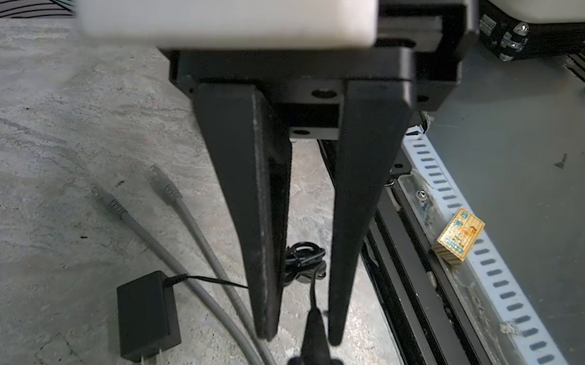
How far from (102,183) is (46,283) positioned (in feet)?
0.324

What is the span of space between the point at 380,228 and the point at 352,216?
0.278m

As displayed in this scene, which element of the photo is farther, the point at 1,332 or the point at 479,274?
the point at 479,274

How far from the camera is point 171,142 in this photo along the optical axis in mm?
405

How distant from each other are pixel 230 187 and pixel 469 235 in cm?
31.2

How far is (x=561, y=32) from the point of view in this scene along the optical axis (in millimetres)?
580

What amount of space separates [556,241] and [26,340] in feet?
1.638

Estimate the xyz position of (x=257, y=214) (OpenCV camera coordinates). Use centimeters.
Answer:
(-1.1, 1.0, 11.6)

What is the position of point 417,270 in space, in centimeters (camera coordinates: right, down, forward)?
(12.2, 8.0, 34.4)

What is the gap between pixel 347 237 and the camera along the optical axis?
109 mm

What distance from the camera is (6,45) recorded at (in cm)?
47.0

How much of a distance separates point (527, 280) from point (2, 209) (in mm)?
499

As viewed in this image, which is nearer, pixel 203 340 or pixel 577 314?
pixel 203 340

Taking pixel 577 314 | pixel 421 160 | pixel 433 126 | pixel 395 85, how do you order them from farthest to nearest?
pixel 433 126 > pixel 421 160 > pixel 577 314 > pixel 395 85

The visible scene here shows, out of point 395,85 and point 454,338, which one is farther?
point 454,338

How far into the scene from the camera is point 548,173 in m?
0.448

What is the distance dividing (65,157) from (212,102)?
0.338 m

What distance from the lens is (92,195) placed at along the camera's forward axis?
0.354 meters

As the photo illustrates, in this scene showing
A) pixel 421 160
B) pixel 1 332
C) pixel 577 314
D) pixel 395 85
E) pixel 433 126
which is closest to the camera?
pixel 395 85

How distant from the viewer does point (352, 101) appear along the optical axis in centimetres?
10.1

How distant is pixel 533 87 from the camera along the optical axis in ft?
1.863

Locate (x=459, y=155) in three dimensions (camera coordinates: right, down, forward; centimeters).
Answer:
(21.5, -3.2, 44.7)

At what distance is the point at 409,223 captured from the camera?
14.83 inches
